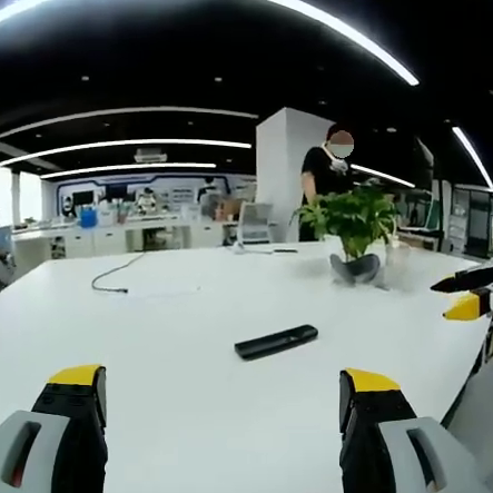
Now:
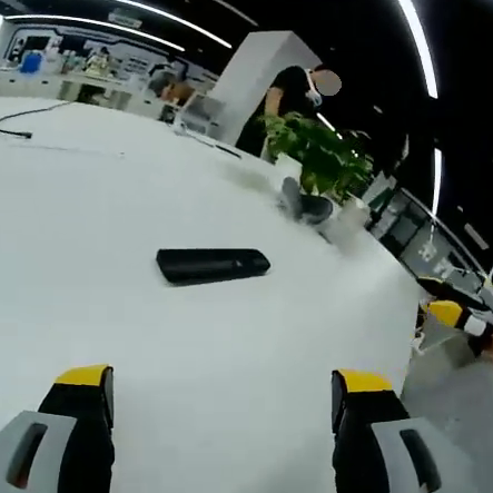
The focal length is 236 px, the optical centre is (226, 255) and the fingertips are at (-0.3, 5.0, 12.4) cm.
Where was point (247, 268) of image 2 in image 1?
[300, 338]
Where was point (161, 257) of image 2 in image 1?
[237, 347]
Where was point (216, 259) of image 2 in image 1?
[276, 339]
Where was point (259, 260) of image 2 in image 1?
[309, 331]
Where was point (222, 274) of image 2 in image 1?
[281, 346]
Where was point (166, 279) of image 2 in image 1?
[242, 359]
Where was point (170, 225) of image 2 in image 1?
[246, 324]
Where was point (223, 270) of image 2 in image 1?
[283, 344]
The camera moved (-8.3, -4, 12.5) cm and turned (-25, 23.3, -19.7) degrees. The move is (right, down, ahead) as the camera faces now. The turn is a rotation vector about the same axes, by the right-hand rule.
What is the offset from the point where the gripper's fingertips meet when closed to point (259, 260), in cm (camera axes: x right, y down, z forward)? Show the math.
In image 1: (309, 331)
Lens distortion: too large to triangulate
Depth by eye ~ 30.1 cm
Right of the camera = (x - centre x) * depth / focal length = (259 - 226) * 30.1 / 236 = 4.2 cm
Down from the camera = (y - centre y) * depth / focal length = (260 - 255) * 30.1 / 236 = 0.6 cm
From the fingertips = (right, down, depth) - fingertips = (4.2, 0.6, 30.1) - (-0.3, 5.0, 12.4) = (4.5, -4.4, 17.7) cm
Between the fingers? no
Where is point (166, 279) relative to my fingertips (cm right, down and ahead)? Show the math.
In image 1: (242, 359)
Lens distortion: too large to triangulate
Depth by eye ~ 21.5 cm
Right of the camera ~ -5.6 cm
Down from the camera ~ 2.3 cm
From the fingertips = (right, down, depth) - fingertips = (-5.6, 2.3, 21.5) - (-0.3, 5.0, 12.4) = (-5.3, -2.7, 9.1) cm
Between the fingers? no
